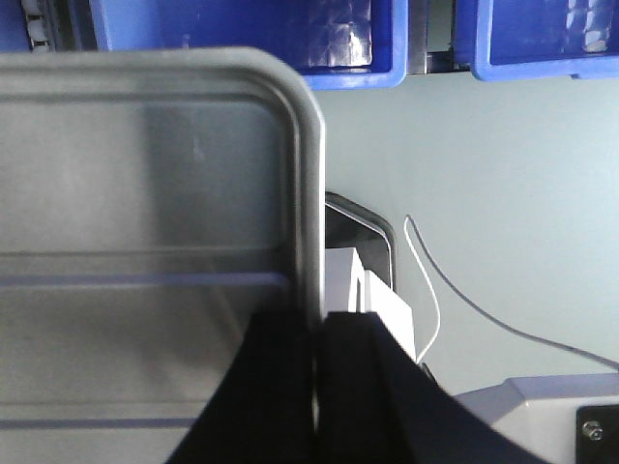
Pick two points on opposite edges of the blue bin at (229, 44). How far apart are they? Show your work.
Real size ≈ 34.0 cm
Edge pixels: (98, 44), (406, 44)
Apparent size = 406 - 98 = 308 px
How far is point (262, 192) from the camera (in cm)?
10.4
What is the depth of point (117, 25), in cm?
56.0
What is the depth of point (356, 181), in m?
1.19
